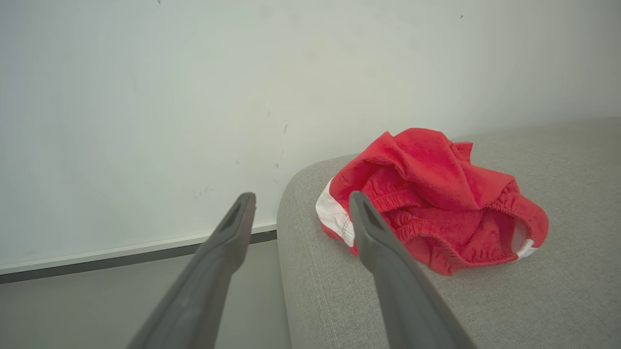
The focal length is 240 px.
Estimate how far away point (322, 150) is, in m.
0.570
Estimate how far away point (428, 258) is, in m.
0.228
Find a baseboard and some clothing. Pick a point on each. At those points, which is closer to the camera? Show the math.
Baseboard: pixel (195, 239), depth ≈ 65.3 cm
Clothing: pixel (453, 207), depth ≈ 21.1 cm
Compare the depths: 21.1 < 65.3
Closer to the camera: clothing
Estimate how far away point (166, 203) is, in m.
0.581
